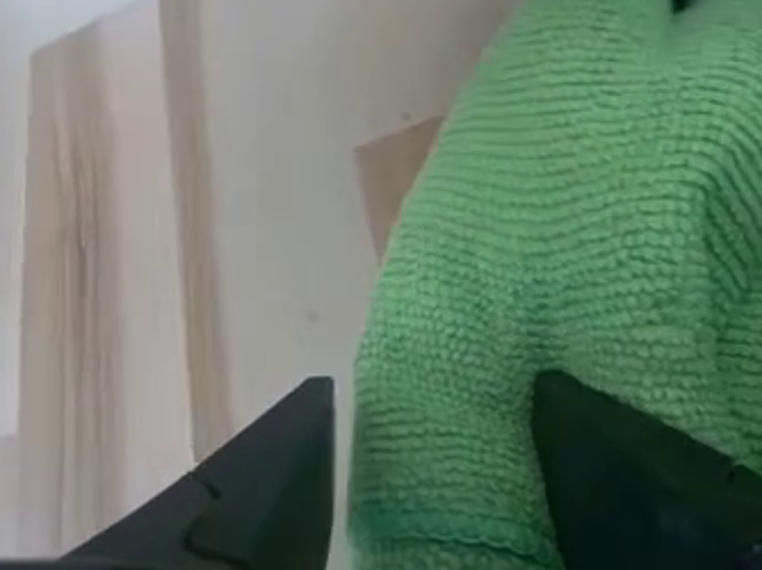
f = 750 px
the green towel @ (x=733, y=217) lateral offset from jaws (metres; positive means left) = -0.043
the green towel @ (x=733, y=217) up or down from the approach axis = up
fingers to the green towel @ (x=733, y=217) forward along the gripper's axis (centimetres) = 0.9
